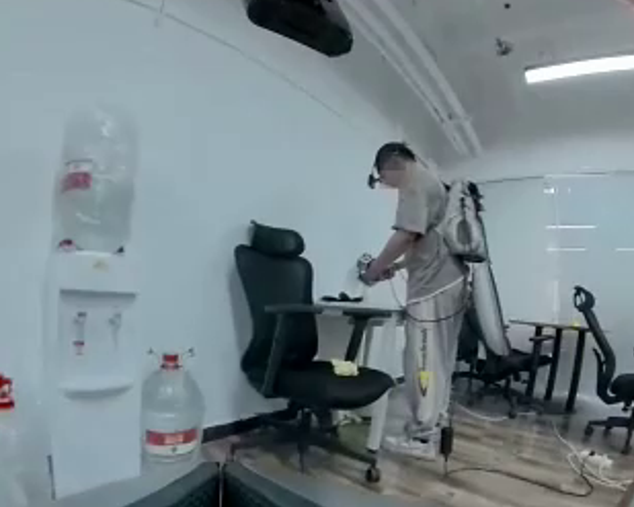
I need to know: is the point at (48, 46) over 6 feet from the camera?
Answer: No
Tell me the distance from the viewpoint to the point at (407, 62).
Answer: 8.2 feet
How far from the camera would you say the point at (390, 401) is?
Answer: 7.8 feet
How far does the point at (345, 193) lie from the point of view of this shot?
Answer: 7.5 feet
The point at (456, 388) or the point at (355, 159), farther from camera?
Answer: The point at (456, 388)
camera to the point at (31, 384) distance pls
Answer: 2.3 feet
